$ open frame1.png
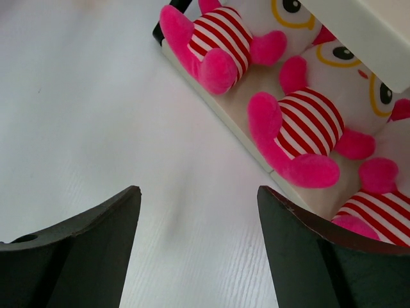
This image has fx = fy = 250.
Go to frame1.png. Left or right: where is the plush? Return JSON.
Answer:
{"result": "right"}
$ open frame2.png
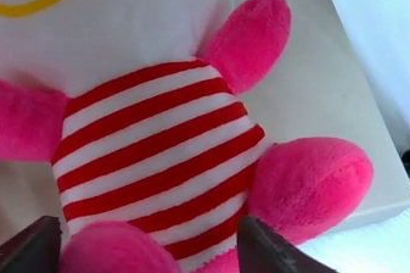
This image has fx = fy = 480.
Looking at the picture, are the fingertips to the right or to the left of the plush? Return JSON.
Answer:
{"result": "right"}
